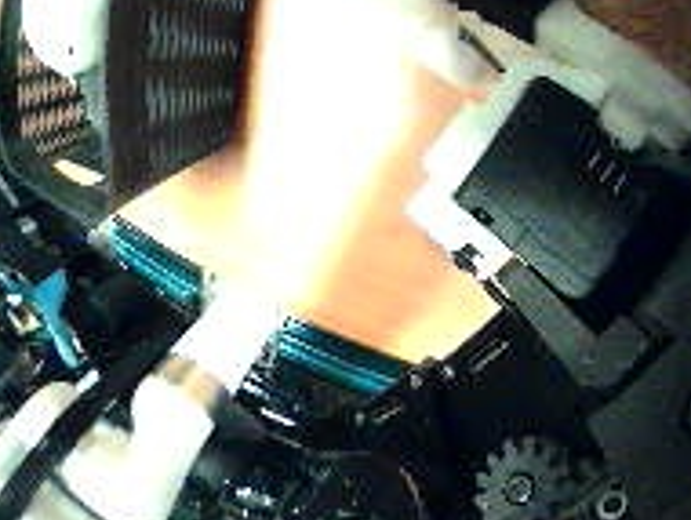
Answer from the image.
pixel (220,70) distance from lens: 17 cm
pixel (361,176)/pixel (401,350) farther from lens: pixel (401,350)
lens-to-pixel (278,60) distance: 18 cm
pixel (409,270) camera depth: 26 cm
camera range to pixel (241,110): 21 cm
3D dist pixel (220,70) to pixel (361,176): 15 cm
